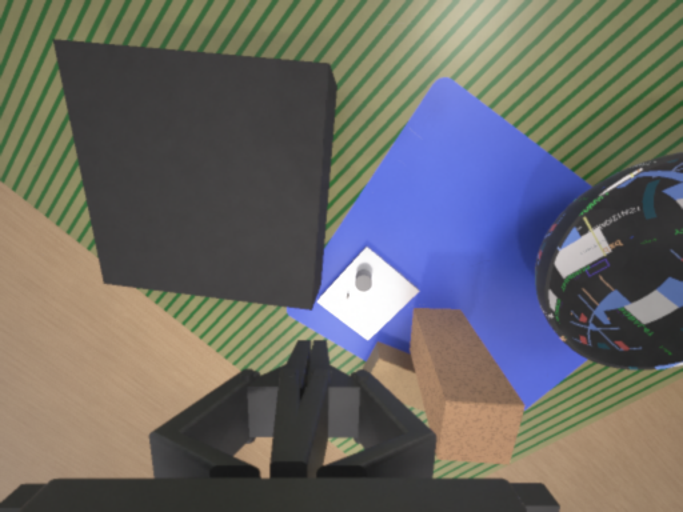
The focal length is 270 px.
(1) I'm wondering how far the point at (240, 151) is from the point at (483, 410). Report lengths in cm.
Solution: 23.6
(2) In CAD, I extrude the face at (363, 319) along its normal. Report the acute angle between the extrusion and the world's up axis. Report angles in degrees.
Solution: 0
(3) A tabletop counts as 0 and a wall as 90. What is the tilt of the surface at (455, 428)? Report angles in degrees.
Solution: 0
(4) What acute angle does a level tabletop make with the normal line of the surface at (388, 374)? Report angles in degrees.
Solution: 90
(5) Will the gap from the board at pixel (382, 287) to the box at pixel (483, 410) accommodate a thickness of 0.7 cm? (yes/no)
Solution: yes
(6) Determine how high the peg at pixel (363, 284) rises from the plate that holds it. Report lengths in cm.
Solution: 1.5
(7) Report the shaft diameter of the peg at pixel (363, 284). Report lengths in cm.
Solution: 1.7
